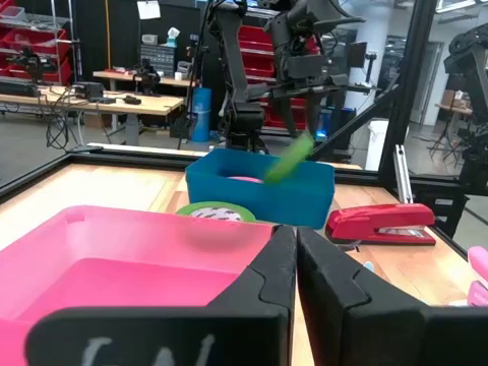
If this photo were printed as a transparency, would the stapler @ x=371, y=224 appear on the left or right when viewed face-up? Right.
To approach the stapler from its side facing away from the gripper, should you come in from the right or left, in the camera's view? Right.
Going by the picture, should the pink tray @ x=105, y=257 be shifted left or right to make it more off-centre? Left.
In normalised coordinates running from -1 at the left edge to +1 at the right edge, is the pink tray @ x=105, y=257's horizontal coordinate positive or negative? Negative.
